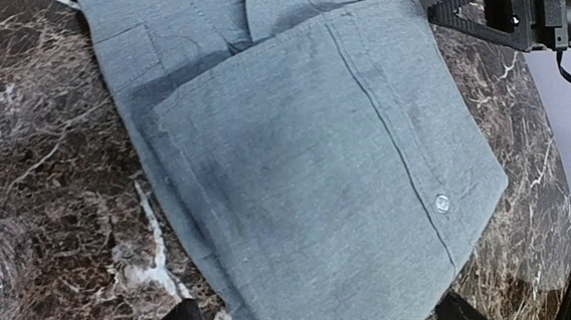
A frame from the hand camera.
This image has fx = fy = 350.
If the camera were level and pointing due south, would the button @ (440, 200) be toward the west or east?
West

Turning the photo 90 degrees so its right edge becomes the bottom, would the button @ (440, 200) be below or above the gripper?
Below

